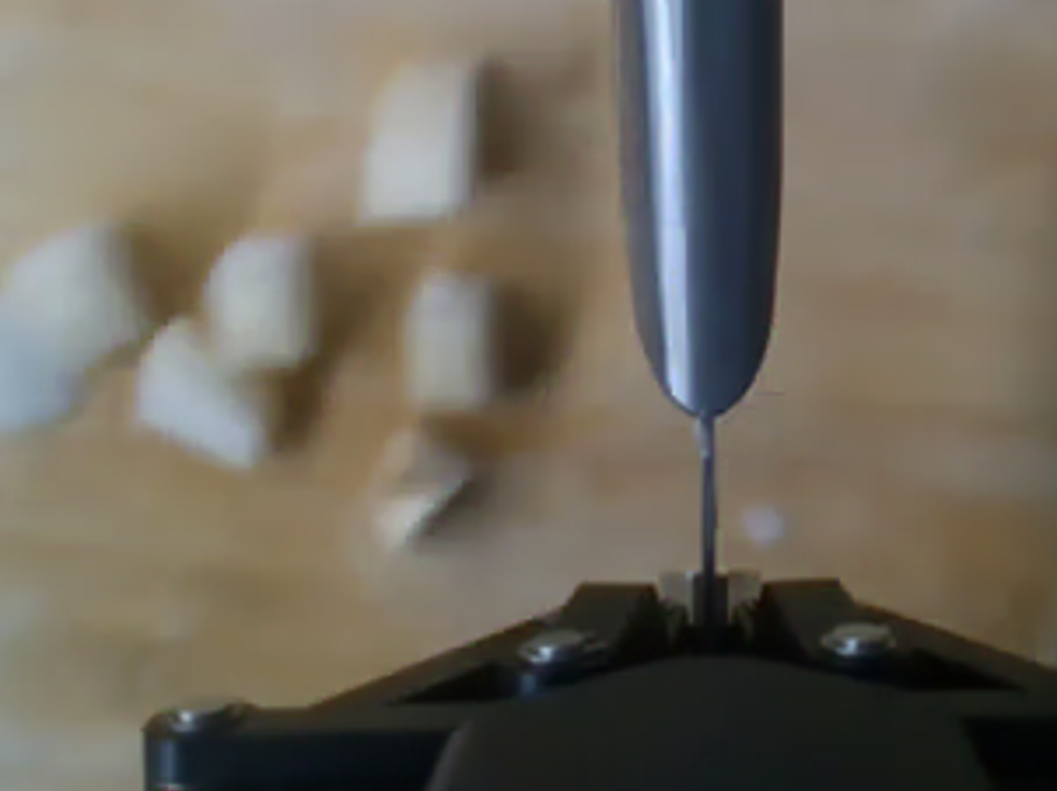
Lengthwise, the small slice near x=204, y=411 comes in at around 3.5 centimetres.
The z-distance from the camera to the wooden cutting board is 34.7 centimetres.
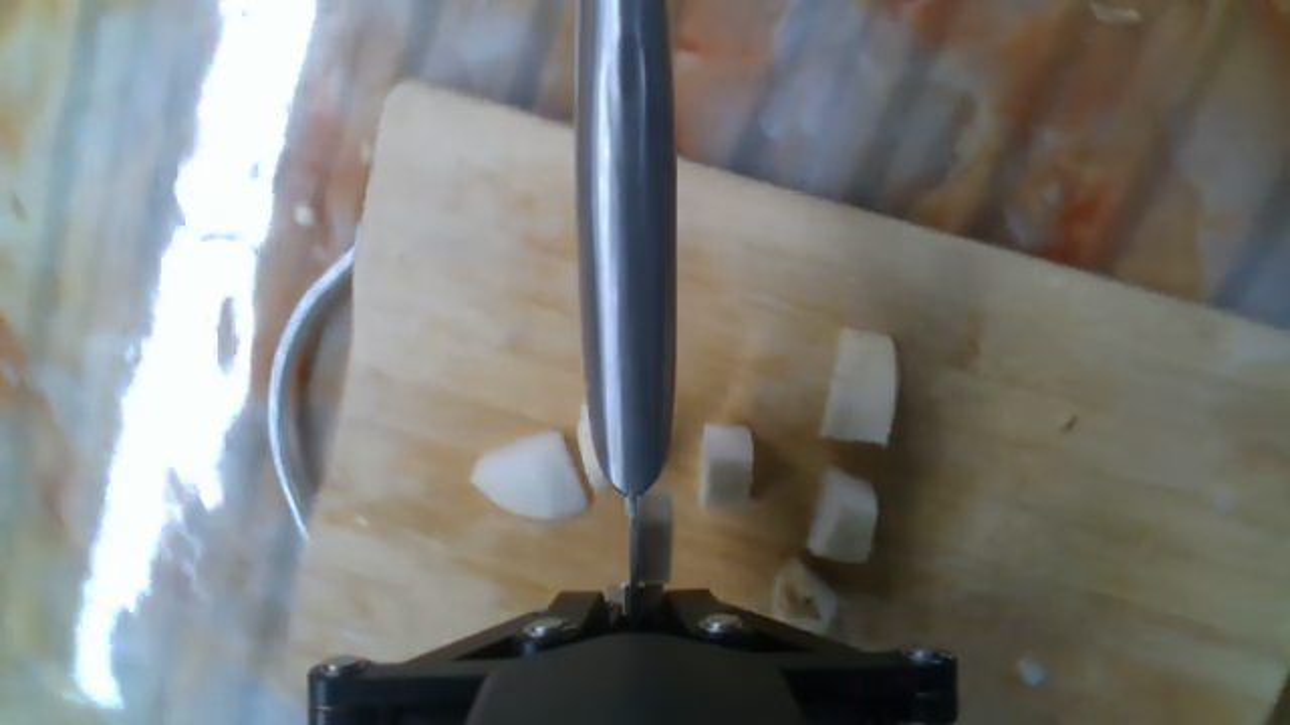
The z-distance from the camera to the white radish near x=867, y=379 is 27.5 centimetres.
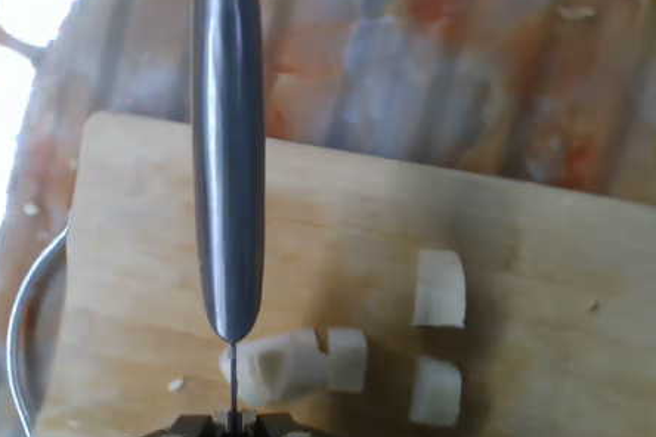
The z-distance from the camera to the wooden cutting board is 29.0 centimetres.
